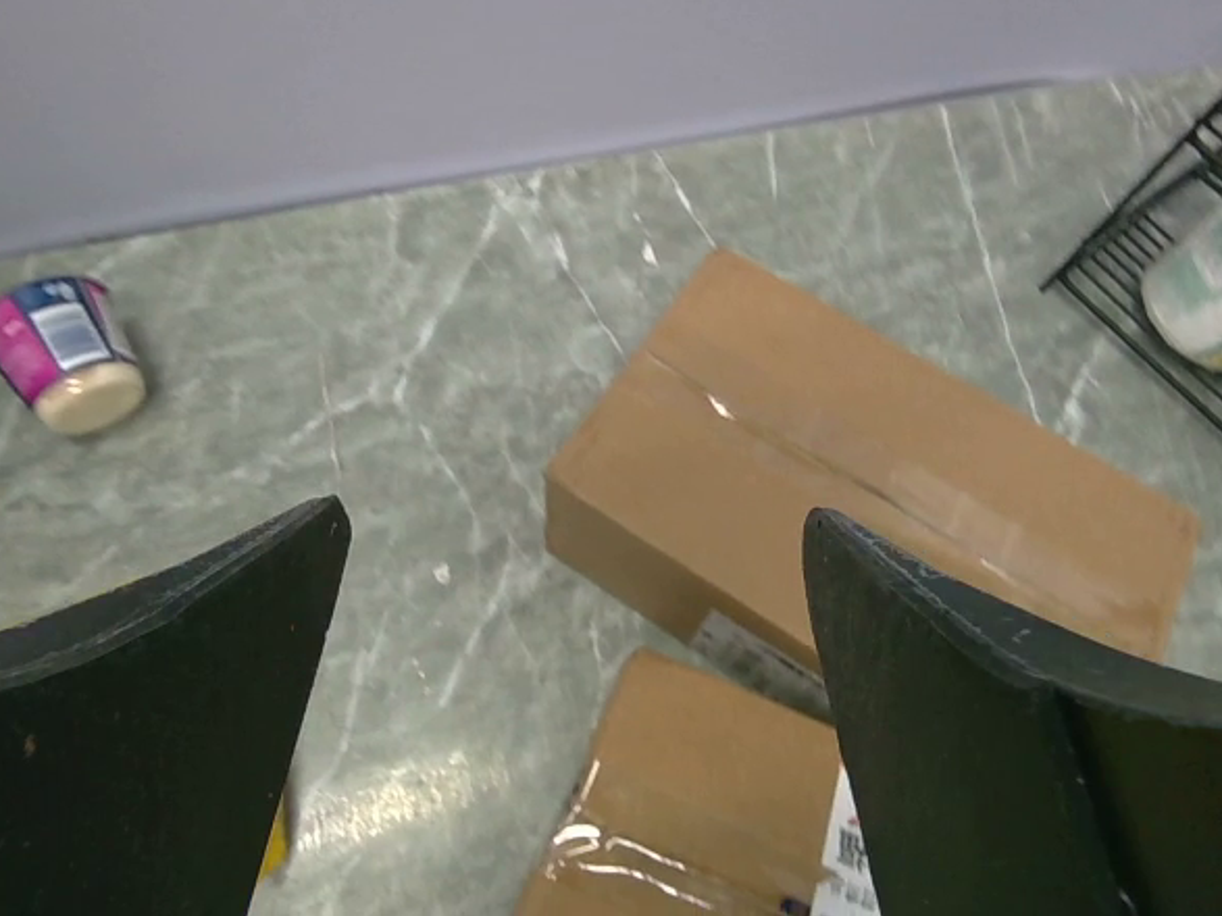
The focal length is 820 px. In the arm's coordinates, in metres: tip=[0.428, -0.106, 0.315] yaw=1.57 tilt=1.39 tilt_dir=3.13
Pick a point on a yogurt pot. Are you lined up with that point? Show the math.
Yogurt pot: at (53, 338)
Spot straight below the gripper: (542, 750)
Gap right in the picture ≈ -0.266 m
Gap up in the picture ≈ 0.185 m
Picture right, in the arm's axes = (cos(yaw), sin(yaw)) = (cos(1.57), sin(1.57)) = (0.001, 1.000)
Picture up, in the arm's axes = (-sin(yaw), cos(yaw)) = (-1.000, 0.001)
Move = gap right × picture right + gap up × picture up = -0.266 × (0.001, 1.000) + 0.185 × (-1.000, 0.001) = (-0.185, -0.266) m
Goal = tip + move = (0.428, -0.106) + (-0.185, -0.266) = (0.243, -0.372) m
Length of the move = √((-0.185)² + (-0.266)²) = 0.324 m
Lined up (within 0.02 m)? 0.324 ≥ 0.02, so no
